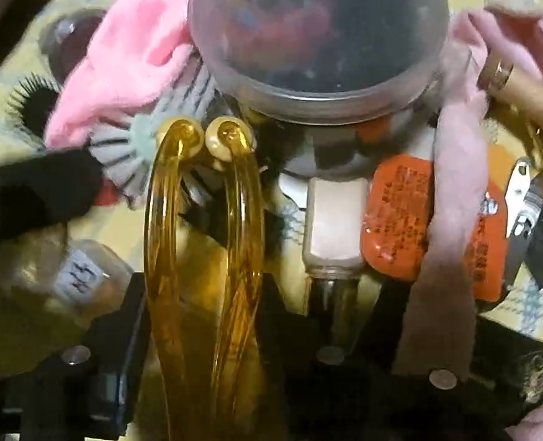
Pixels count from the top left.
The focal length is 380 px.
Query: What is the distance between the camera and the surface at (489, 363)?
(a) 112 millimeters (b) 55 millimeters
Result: a
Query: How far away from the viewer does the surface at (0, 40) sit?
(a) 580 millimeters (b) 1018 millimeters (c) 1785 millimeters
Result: a
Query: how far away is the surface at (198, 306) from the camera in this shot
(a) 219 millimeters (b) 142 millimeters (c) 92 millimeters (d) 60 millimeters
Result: b
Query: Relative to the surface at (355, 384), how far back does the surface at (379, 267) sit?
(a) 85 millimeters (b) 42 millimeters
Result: b
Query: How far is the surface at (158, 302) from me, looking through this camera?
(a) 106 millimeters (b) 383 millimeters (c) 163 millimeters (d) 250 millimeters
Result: a
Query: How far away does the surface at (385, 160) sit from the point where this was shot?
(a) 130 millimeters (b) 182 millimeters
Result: a
